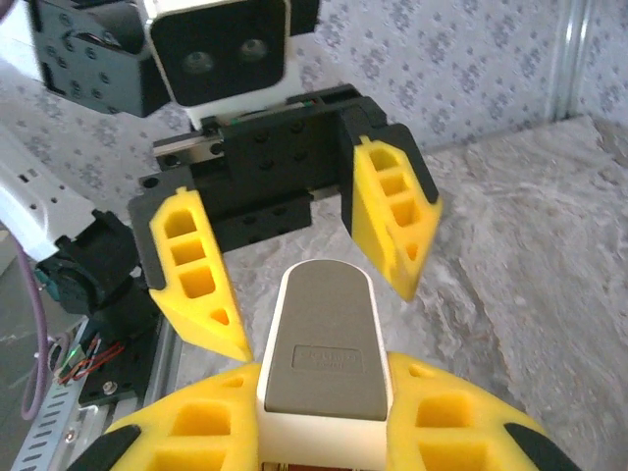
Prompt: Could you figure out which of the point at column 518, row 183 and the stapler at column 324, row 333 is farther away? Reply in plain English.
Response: The more distant is the point at column 518, row 183.

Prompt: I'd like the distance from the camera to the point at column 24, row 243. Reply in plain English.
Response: That's 35.1 centimetres.

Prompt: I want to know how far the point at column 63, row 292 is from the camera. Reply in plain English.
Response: Approximately 38.4 centimetres.

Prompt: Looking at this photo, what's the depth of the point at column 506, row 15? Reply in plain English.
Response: It's 63.7 centimetres away.

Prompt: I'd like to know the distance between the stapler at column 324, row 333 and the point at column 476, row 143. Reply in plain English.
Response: Roughly 68.2 centimetres.

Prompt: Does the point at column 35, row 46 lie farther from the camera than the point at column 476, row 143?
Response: nope

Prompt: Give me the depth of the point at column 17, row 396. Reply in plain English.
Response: About 42.5 centimetres.

